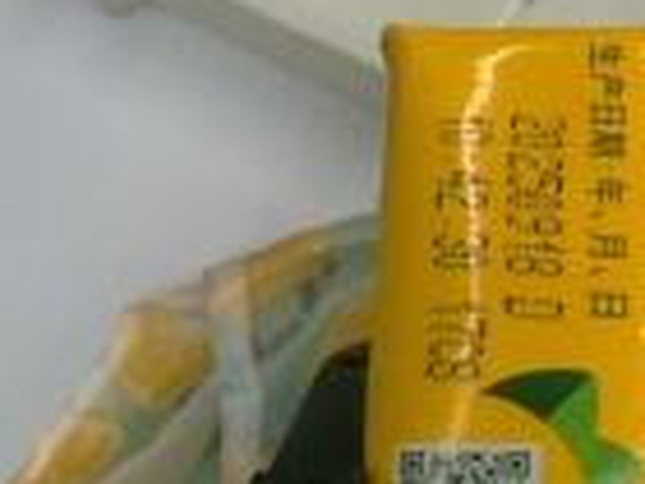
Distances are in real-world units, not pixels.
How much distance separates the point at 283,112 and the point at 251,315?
0.371ft

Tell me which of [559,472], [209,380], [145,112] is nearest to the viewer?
[559,472]

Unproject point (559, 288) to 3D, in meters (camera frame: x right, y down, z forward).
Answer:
(0.019, 0.004, 0.079)

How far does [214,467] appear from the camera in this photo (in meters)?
0.223

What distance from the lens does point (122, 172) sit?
0.306 meters

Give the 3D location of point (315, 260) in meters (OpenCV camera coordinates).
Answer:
(-0.001, 0.004, 0.209)

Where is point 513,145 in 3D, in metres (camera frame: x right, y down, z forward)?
(0.016, -0.008, 0.084)

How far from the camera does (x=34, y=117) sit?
12.57 inches

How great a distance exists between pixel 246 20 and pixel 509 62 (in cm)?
21.2

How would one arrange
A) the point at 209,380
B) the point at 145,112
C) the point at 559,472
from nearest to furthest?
the point at 559,472 < the point at 209,380 < the point at 145,112

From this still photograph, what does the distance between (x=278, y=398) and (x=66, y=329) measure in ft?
0.361

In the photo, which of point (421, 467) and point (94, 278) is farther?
point (94, 278)

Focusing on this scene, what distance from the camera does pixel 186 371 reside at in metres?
0.256

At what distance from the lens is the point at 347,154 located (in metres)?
0.295

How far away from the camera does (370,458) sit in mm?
78

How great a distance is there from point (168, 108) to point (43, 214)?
46mm

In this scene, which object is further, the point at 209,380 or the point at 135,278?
the point at 135,278

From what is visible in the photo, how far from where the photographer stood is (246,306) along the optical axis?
0.667 feet

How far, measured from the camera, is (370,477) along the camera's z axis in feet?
0.255

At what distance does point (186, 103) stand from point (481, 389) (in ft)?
0.804

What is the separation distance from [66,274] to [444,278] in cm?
22.9

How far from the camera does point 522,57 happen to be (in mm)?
86

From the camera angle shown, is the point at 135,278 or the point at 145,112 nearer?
the point at 135,278
